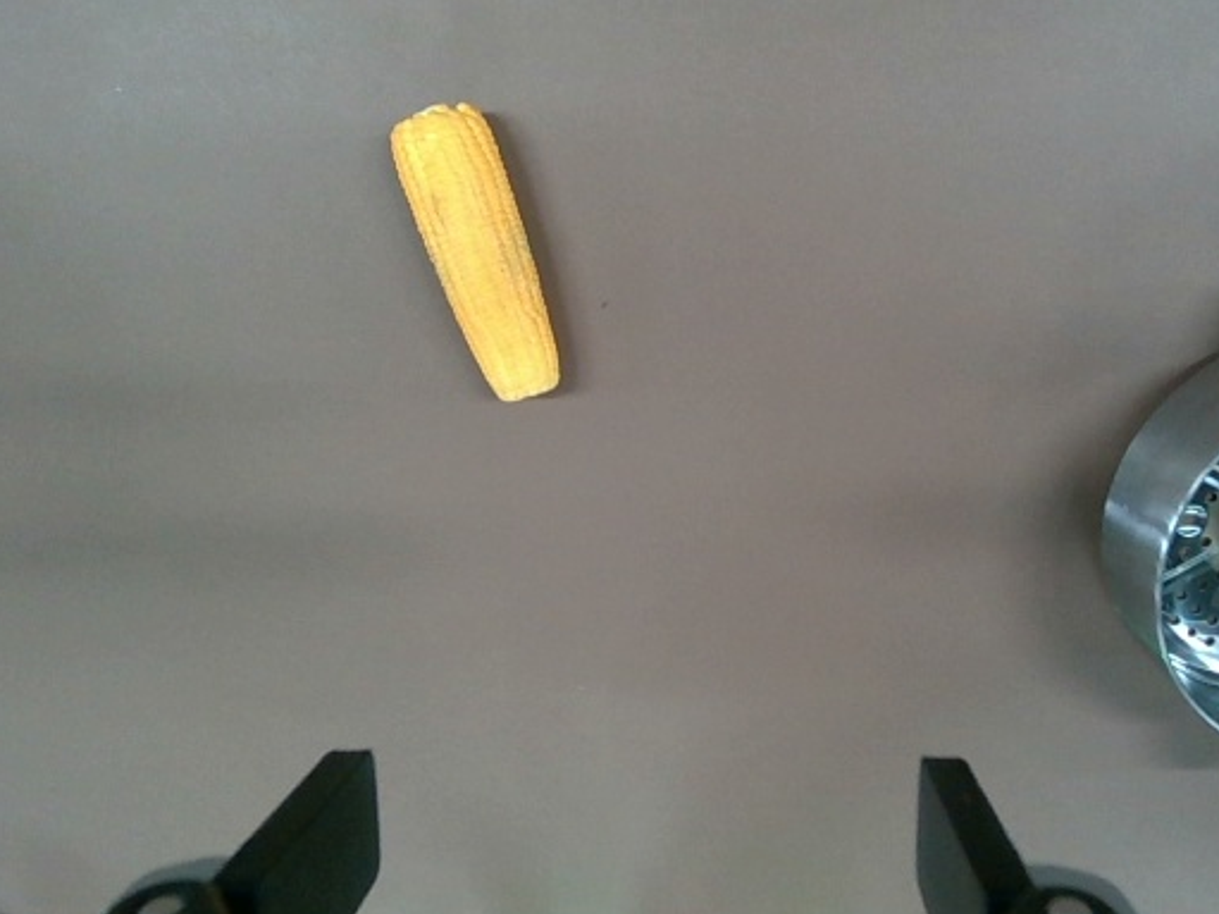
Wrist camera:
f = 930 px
So how long's the corn at (x=449, y=163)? Roughly is fine. -> 15 cm
From this photo, how wide is the corn at (x=449, y=163)? Roughly is fine. -> 5 cm
Range to the corn at (x=449, y=163)? Roughly is fine. -> 45 cm
